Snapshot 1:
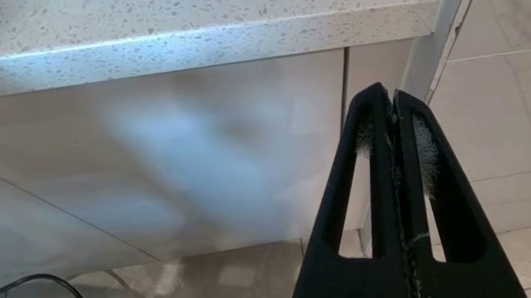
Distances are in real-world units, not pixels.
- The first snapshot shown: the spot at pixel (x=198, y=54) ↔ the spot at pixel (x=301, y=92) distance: 14 centimeters.
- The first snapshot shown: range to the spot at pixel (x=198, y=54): 34 centimeters.
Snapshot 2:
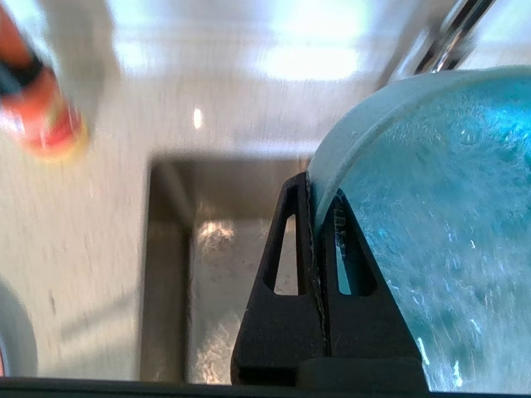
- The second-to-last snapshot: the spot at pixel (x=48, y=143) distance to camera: 51 centimeters.
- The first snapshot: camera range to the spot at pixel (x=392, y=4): 32 centimeters.
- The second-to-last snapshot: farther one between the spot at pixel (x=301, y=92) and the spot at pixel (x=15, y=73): The spot at pixel (x=301, y=92).
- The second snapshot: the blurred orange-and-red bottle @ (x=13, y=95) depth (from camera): 24 centimeters.
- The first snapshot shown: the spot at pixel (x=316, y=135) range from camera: 57 centimeters.
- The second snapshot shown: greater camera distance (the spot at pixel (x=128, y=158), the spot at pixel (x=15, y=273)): The spot at pixel (x=128, y=158).
